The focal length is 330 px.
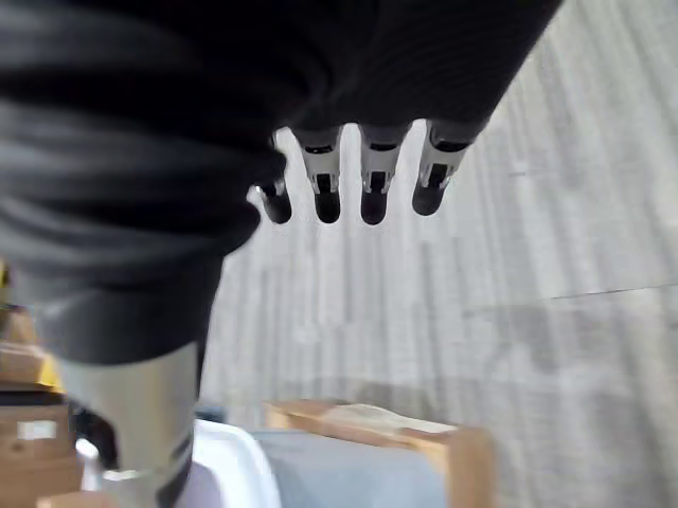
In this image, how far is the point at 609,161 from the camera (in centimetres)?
55.5

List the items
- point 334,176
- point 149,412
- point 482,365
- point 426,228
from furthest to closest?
point 426,228
point 482,365
point 334,176
point 149,412

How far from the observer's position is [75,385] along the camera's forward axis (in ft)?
0.22

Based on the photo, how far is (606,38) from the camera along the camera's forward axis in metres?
0.59

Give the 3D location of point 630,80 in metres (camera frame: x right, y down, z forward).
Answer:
(0.516, -0.321, 0.553)

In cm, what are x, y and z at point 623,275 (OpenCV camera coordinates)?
(46.5, 0.6, 51.9)

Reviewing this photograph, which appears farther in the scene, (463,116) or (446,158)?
(446,158)

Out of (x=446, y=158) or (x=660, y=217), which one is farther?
(x=660, y=217)

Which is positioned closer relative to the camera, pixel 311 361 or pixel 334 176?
pixel 334 176

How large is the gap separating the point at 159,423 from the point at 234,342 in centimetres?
108.5

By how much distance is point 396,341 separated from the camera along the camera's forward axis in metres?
0.74

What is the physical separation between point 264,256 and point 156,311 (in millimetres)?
1062

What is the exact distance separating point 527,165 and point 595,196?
131 mm

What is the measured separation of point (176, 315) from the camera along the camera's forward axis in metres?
0.06

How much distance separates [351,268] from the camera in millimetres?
867

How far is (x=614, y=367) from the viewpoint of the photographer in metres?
0.50

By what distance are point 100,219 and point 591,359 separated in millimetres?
672

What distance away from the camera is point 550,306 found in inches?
22.65

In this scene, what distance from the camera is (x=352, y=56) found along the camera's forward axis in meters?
0.06

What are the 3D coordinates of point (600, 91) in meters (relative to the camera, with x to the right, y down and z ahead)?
(0.484, -0.316, 0.583)

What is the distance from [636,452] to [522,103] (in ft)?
2.06

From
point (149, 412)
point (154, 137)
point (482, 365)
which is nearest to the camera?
point (154, 137)

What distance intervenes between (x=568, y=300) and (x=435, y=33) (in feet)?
2.09
